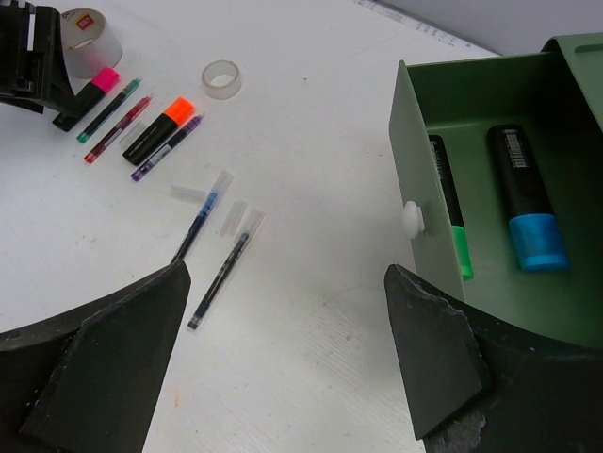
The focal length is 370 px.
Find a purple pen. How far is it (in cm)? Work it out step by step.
Pixel: (195, 122)
Edge pixels: (133, 179), (201, 116)
Apparent size = √((201 - 133)² + (179 - 116)²) = 93 px
Actual size ≈ 11.6 cm
Depth = focal length · actual size / apparent size = 370 · 11.6 / 93 = 46.2 cm
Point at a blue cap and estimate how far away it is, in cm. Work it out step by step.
Pixel: (534, 231)
Edge pixels: (530, 214), (546, 271)
Apparent size = √((546 - 530)² + (271 - 214)²) = 59 px
Actual size ≈ 3.5 cm
Depth = focal length · actual size / apparent size = 370 · 3.5 / 59 = 21.9 cm
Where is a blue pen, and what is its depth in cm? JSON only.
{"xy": [224, 178], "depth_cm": 43.3}
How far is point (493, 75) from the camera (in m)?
0.234
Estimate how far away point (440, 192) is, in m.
0.181
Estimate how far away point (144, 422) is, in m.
0.111
